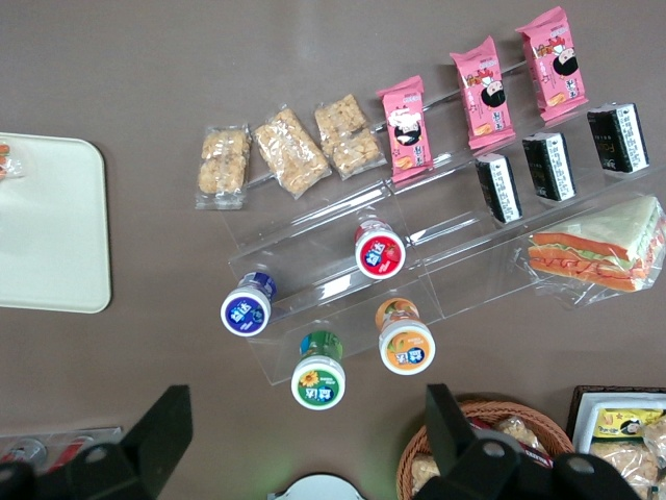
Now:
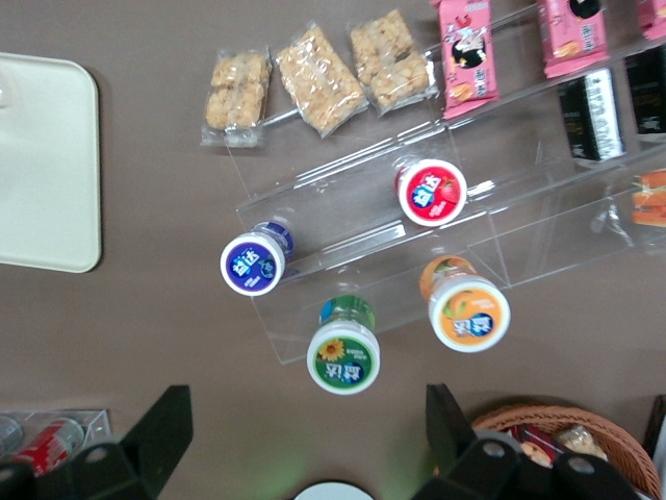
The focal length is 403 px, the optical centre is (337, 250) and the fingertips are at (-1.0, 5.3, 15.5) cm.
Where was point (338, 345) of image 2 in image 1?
[314, 375]
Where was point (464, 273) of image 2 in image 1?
[404, 316]
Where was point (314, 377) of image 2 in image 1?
[297, 399]
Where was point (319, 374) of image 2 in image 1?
[301, 396]
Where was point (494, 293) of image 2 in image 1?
[423, 332]
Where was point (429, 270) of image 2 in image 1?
[381, 310]
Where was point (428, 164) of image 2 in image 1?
[375, 234]
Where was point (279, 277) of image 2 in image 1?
[267, 321]
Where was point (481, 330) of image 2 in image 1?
[415, 359]
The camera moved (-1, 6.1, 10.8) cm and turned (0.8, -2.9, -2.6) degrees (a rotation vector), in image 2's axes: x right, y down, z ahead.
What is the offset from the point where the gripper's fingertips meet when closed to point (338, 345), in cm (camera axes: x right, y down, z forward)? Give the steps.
Same point in image 1: (314, 375)
Lens distortion: small
With the camera's turn undone = (314, 375) rotated by (-0.8, 2.9, 2.6) degrees = (329, 380)
Shift in y = 380 - 345 = 35 px
Pixels from centre = 380 - 250 = 130 px
Depth = (focal length · move down - pixels from centre · move ahead) / shift = (403 · 6.1 - 130 · 10.8) / 35 = (2458.3 - 1404) / 35 = 1054.3 / 35 = 30.1 cm
Right of the camera = (x - centre x) · depth / focal length = (338 - 337) · 30.1 / 403 = 0.1 cm
Down from the camera = (y - centre y) · depth / focal length = (345 - 250) · 30.1 / 403 = 7.1 cm
From the fingertips = (right, down, depth) - fingertips = (0.1, 7.1, 30.1) - (-1.0, 5.3, 15.5) = (1.1, 1.8, 14.6) cm
Between the fingers? no
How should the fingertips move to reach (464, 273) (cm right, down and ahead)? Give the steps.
Same point in image 1: (404, 316)
Lens distortion: small
With the camera's turn undone = (404, 316) rotated by (-0.8, 2.9, 2.6) degrees = (422, 326)
Shift in y = 326 - 273 = 53 px
Pixels from centre = 326 - 250 = 76 px
Depth = (focal length · move down - pixels from centre · move ahead) / shift = (403 · 6.1 - 76 · 10.8) / 53 = (2458.3 - 820.8) / 53 = 1637.5 / 53 = 30.9 cm
Right of the camera = (x - centre x) · depth / focal length = (464 - 337) · 30.9 / 403 = 9.7 cm
Down from the camera = (y - centre y) · depth / focal length = (273 - 250) · 30.9 / 403 = 1.8 cm
From the fingertips = (right, down, depth) - fingertips = (9.7, 1.8, 30.9) - (-1.0, 5.3, 15.5) = (10.7, -3.5, 15.4) cm
Between the fingers? no
